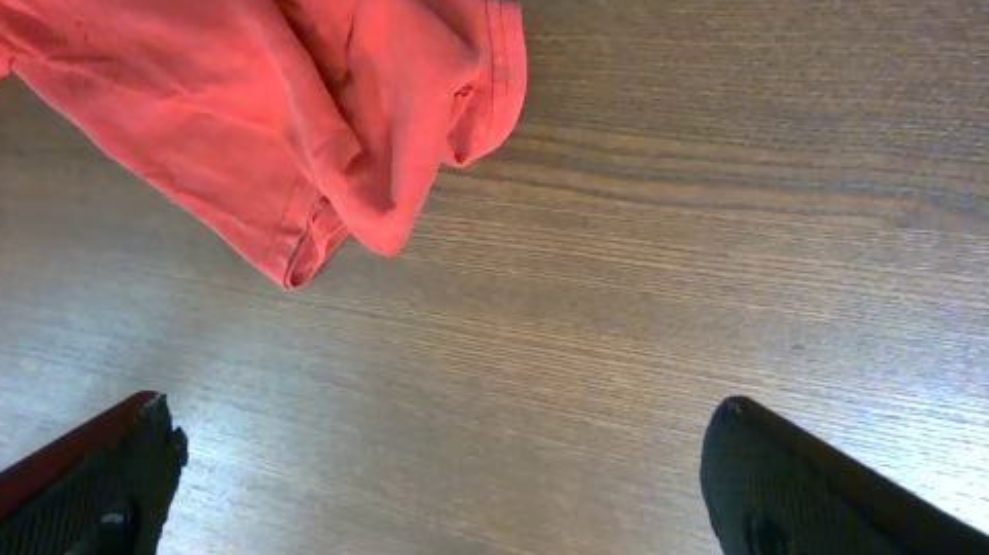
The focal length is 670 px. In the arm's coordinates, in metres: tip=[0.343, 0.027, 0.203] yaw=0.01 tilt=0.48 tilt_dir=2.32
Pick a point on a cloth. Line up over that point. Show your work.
Cloth: at (284, 77)
Spot straight below the gripper: (603, 229)
Offset right in the image ≈ -0.142 m
Offset up in the image ≈ 0.067 m
Image right, in the arm's axes = (cos(yaw), sin(yaw)) = (cos(0.01), sin(0.01)) = (1.000, 0.010)
Image up, in the arm's axes = (-sin(yaw), cos(yaw)) = (-0.010, 1.000)
Move = offset right × image right + offset up × image up = -0.142 × (1.000, 0.010) + 0.067 × (-0.010, 1.000) = (-0.143, 0.066) m
Target = tip + move = (0.343, 0.027) + (-0.143, 0.066) = (0.200, 0.093) m
Length of the move = √((-0.143)² + 0.066²) = 0.157 m
Lined up before the move (within 0.02 m)? 0.157 ≥ 0.02, so no
